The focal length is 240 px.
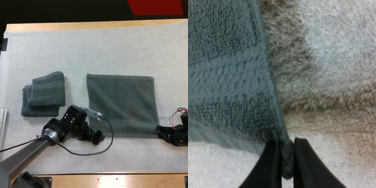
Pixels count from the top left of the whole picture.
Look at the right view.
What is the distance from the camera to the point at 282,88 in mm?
152

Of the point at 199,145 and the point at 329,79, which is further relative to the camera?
the point at 199,145

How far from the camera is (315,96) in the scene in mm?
143

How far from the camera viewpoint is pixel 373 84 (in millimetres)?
125

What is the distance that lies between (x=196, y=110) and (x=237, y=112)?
33 millimetres

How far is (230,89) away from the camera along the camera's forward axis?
14.0 cm

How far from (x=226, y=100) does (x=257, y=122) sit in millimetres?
25

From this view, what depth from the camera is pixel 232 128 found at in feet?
0.48

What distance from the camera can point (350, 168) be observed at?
0.471 ft

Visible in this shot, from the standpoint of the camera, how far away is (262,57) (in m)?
0.13

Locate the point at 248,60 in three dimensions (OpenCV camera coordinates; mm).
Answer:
(-18, -19, 133)

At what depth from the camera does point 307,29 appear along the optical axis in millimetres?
135

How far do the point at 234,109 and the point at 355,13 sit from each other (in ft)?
0.27

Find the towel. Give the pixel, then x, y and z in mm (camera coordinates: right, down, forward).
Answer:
(205,78), at (-47, -10, 147)

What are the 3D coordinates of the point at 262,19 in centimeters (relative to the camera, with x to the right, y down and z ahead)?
(-1.1, -4.1, 13.3)

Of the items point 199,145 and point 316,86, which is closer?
point 316,86

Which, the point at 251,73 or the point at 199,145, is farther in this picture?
the point at 199,145

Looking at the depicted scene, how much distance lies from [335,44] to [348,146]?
0.06 metres
